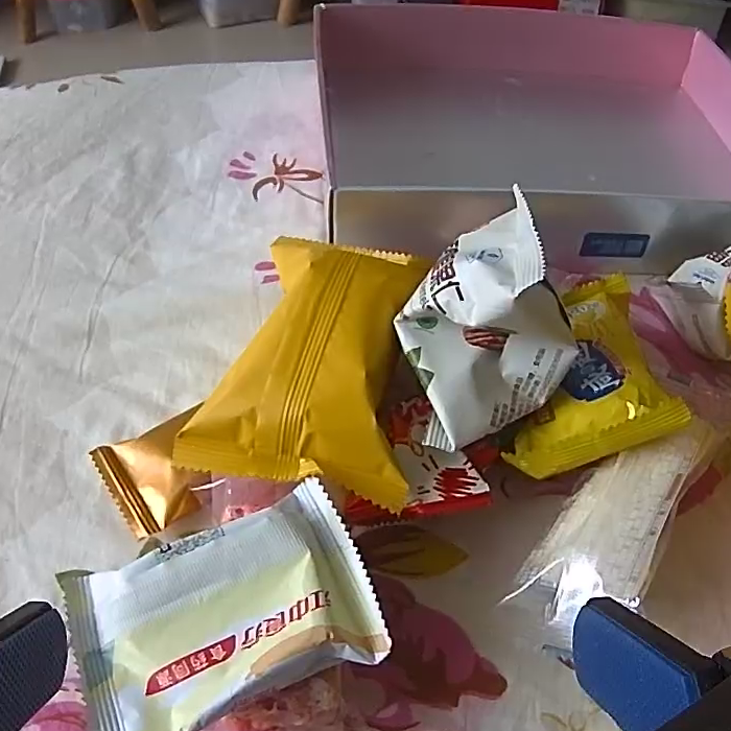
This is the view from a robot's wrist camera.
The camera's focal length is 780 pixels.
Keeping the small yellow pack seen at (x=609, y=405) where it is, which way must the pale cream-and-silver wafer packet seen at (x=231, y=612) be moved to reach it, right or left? right
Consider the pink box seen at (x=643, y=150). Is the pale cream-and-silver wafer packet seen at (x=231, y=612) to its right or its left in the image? left
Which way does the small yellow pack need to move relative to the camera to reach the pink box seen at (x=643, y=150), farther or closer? farther
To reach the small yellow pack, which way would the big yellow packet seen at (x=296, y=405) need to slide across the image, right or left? right
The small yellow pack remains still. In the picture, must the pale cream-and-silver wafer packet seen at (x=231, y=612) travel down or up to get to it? up
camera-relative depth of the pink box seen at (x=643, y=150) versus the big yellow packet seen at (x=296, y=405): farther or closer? farther
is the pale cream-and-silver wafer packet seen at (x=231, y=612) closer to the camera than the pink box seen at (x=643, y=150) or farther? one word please closer
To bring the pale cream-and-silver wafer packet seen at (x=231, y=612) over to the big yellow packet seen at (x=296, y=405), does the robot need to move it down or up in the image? up
